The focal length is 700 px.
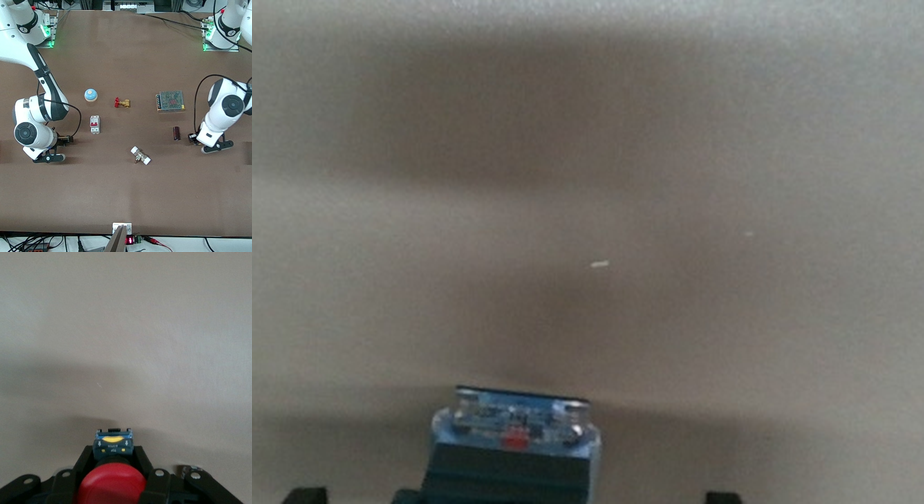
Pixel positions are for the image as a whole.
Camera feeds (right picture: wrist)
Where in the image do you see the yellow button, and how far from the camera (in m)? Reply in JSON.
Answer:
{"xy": [509, 499], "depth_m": 0.130}

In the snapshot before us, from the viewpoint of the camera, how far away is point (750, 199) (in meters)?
0.154

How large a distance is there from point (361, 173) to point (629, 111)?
5.9 centimetres

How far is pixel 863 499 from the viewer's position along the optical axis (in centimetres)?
17.6

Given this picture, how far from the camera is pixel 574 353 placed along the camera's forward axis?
0.163 m

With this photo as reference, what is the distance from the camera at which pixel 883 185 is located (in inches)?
6.03

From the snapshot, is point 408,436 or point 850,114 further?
point 408,436

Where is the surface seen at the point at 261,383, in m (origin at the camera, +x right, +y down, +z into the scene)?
(-0.078, 0.032, 0.164)

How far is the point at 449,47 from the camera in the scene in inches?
5.64

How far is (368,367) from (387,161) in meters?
0.050

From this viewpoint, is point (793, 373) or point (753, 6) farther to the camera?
point (793, 373)

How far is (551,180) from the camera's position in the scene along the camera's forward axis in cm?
15.1

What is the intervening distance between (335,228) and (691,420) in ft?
0.309

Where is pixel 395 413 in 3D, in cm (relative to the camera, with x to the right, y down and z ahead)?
(-4.7, 3.9, 16.7)

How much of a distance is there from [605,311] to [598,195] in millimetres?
27

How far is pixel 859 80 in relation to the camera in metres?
0.147

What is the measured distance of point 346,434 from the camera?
0.168 m

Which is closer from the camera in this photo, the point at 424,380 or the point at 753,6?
the point at 753,6
